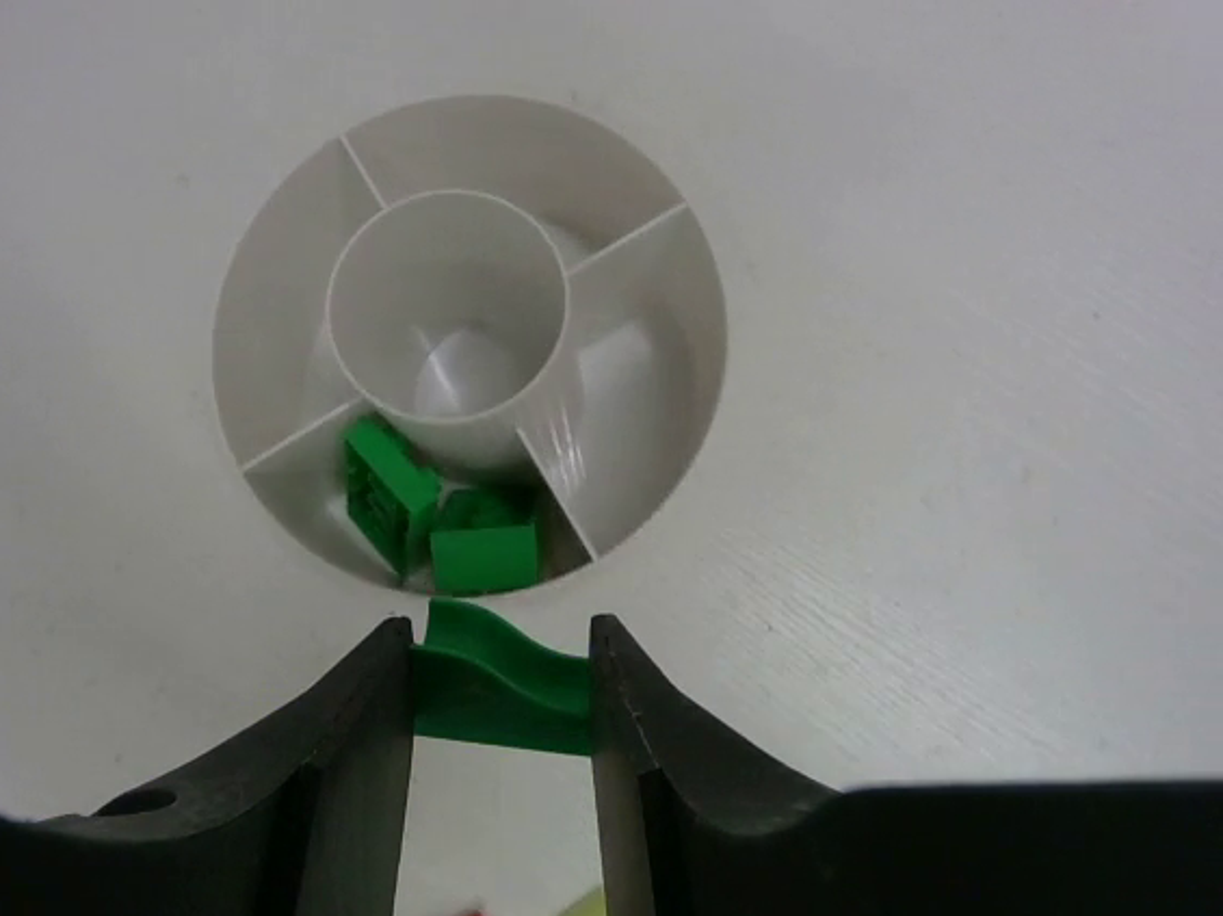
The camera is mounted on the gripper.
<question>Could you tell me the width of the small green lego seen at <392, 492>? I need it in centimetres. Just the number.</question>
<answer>3.8</answer>
